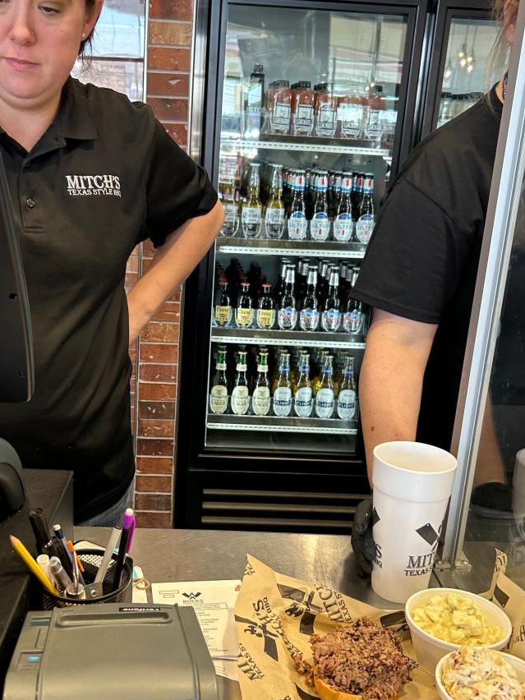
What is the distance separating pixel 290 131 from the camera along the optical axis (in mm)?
2931

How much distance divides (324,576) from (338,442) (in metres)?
1.97

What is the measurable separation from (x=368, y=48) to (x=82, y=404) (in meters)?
1.98

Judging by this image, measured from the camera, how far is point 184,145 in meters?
2.74

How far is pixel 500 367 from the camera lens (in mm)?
1260

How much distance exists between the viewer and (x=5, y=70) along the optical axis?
1500 mm

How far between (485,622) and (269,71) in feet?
8.01

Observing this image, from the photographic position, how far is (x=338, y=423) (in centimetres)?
319

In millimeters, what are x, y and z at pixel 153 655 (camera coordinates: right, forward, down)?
(-100, 728, 279)

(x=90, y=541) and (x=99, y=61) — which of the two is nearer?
(x=90, y=541)

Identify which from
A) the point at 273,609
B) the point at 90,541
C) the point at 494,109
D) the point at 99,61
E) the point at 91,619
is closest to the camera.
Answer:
the point at 91,619

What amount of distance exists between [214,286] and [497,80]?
1558 mm

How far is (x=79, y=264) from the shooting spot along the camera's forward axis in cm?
161

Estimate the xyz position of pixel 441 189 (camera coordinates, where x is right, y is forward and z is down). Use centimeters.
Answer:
(33, 154, -30)

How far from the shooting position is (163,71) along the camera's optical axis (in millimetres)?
2662

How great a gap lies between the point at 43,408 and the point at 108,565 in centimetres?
66

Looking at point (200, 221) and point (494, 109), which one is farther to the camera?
point (200, 221)

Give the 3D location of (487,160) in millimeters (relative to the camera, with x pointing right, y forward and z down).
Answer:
(411, 1531, -346)

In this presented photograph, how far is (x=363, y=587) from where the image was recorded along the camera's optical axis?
1.24 metres

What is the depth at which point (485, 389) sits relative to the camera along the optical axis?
127cm

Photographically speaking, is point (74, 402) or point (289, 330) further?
point (289, 330)

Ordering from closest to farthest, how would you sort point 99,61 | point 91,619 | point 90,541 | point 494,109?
point 91,619
point 90,541
point 494,109
point 99,61

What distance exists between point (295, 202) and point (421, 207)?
4.83 ft
